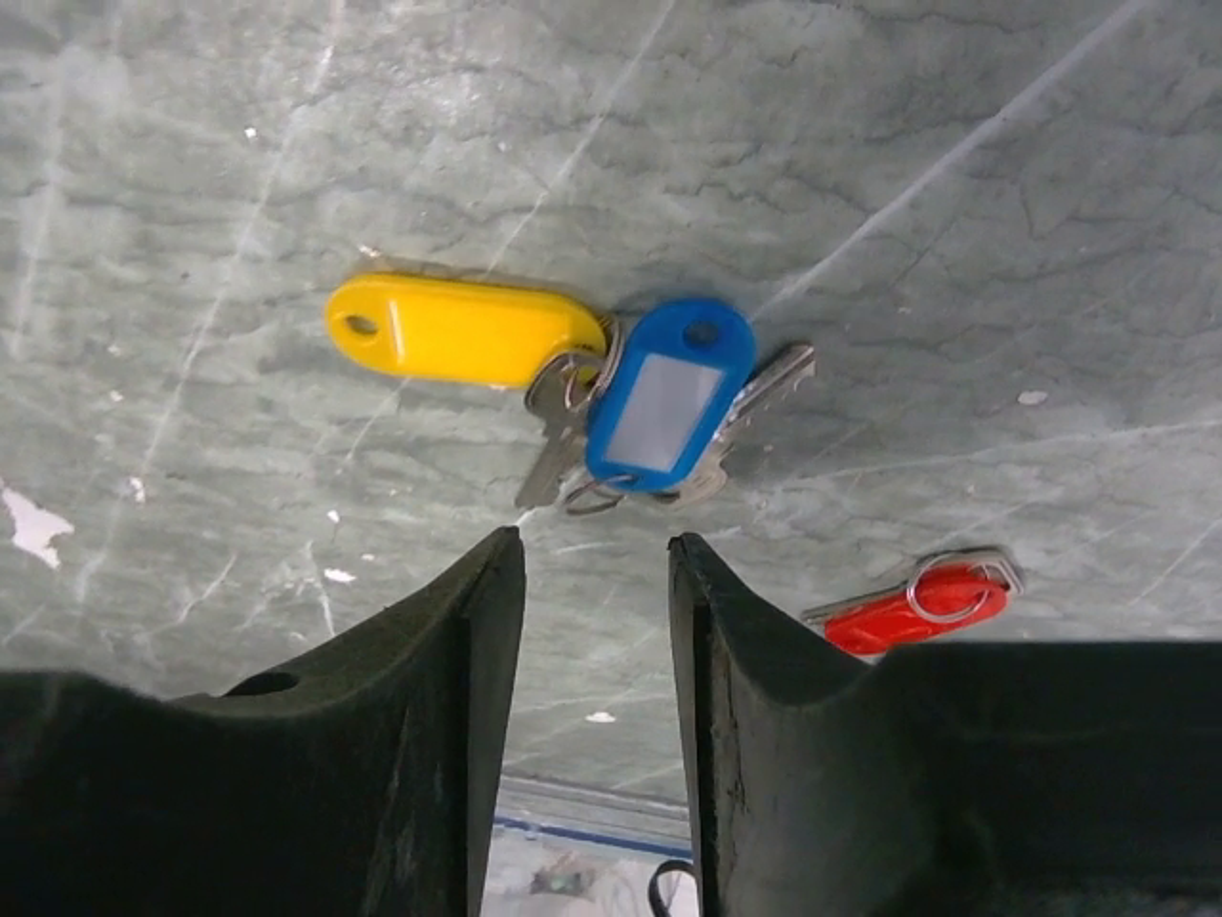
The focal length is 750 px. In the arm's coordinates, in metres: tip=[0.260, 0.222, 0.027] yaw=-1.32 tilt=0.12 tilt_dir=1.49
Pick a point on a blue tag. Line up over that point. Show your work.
Blue tag: at (690, 354)
Spot straight below the gripper: (617, 493)
Gap right in the picture ≈ 0.012 m
Gap up in the picture ≈ 0.039 m
Picture right, in the arm's axes = (cos(yaw), sin(yaw)) = (cos(-1.32), sin(-1.32)) = (0.248, -0.969)
Picture up, in the arm's axes = (-sin(yaw), cos(yaw)) = (0.969, 0.248)
Move = gap right × picture right + gap up × picture up = 0.012 × (0.248, -0.969) + 0.039 × (0.969, 0.248) = (0.041, -0.002) m
Target = tip + move = (0.260, 0.222) + (0.041, -0.002) = (0.301, 0.220) m
Distance to move = √(0.041² + (-0.002)²) = 0.041 m
Lined up before the move (within 0.02 m)? 0.041 ≥ 0.02, so no
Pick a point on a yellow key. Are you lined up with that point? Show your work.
Yellow key: at (396, 323)
Spot straight below the gripper: (617, 493)
Gap right in the picture ≈ -0.039 m
Gap up in the picture ≈ 0.041 m
Picture right, in the arm's axes = (cos(yaw), sin(yaw)) = (cos(-1.32), sin(-1.32)) = (0.248, -0.969)
Picture up, in the arm's axes = (-sin(yaw), cos(yaw)) = (0.969, 0.248)
Move = gap right × picture right + gap up × picture up = -0.039 × (0.248, -0.969) + 0.041 × (0.969, 0.248) = (0.030, 0.048) m
Target = tip + move = (0.260, 0.222) + (0.030, 0.048) = (0.290, 0.270) m
Distance to move = √(0.030² + 0.048²) = 0.057 m
Lined up (within 0.02 m)? 0.057 ≥ 0.02, so no
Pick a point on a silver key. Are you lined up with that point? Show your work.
Silver key: at (778, 381)
Spot straight below the gripper: (617, 493)
Gap right in the picture ≈ 0.029 m
Gap up in the picture ≈ 0.031 m
Picture right, in the arm's axes = (cos(yaw), sin(yaw)) = (cos(-1.32), sin(-1.32)) = (0.248, -0.969)
Picture up, in the arm's axes = (-sin(yaw), cos(yaw)) = (0.969, 0.248)
Move = gap right × picture right + gap up × picture up = 0.029 × (0.248, -0.969) + 0.031 × (0.969, 0.248) = (0.037, -0.020) m
Target = tip + move = (0.260, 0.222) + (0.037, -0.020) = (0.297, 0.202) m
Distance to move = √(0.037² + (-0.020)²) = 0.042 m
Lined up (within 0.02 m)? 0.042 ≥ 0.02, so no
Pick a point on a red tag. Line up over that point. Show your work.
Red tag: at (957, 593)
Spot straight below the gripper: (617, 493)
Gap right in the picture ≈ 0.080 m
Gap up in the picture ≈ -0.028 m
Picture right, in the arm's axes = (cos(yaw), sin(yaw)) = (cos(-1.32), sin(-1.32)) = (0.248, -0.969)
Picture up, in the arm's axes = (-sin(yaw), cos(yaw)) = (0.969, 0.248)
Move = gap right × picture right + gap up × picture up = 0.080 × (0.248, -0.969) + (-0.028) × (0.969, 0.248) = (-0.007, -0.084) m
Target = tip + move = (0.260, 0.222) + (-0.007, -0.084) = (0.253, 0.138) m
Distance to move = √((-0.007)² + (-0.084)²) = 0.084 m
Lined up before the move (within 0.02 m)? 0.084 ≥ 0.02, so no
